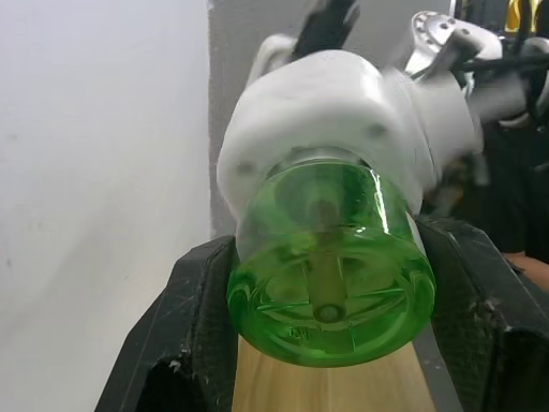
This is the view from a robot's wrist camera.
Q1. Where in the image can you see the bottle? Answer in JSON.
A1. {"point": [329, 282]}

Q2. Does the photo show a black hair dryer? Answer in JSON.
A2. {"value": false}

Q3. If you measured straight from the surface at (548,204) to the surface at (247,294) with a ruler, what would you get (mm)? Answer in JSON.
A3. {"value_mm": 973}

